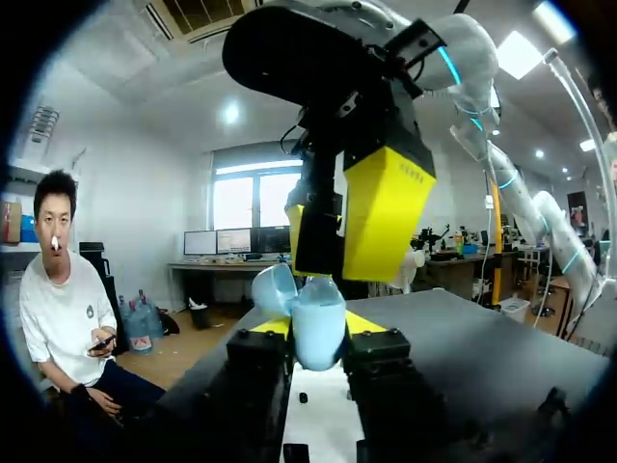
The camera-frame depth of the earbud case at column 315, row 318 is 0.075 meters.
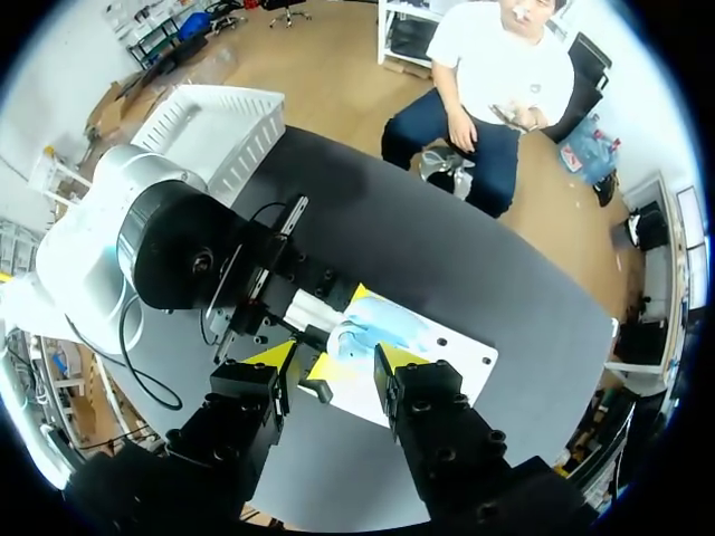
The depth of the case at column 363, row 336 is 0.121 meters.
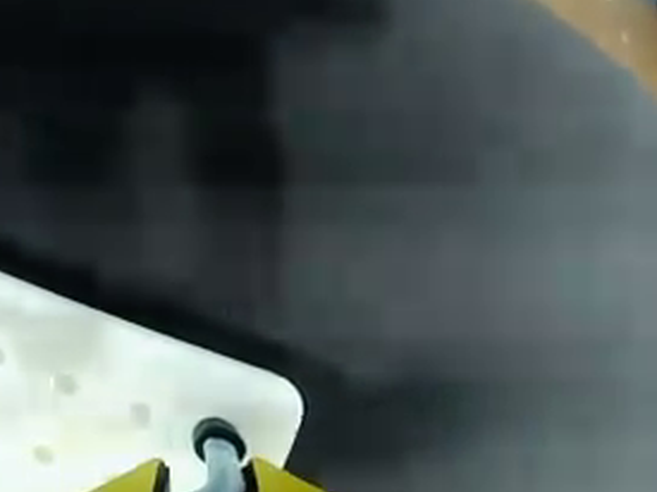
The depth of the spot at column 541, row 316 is 0.168 meters.
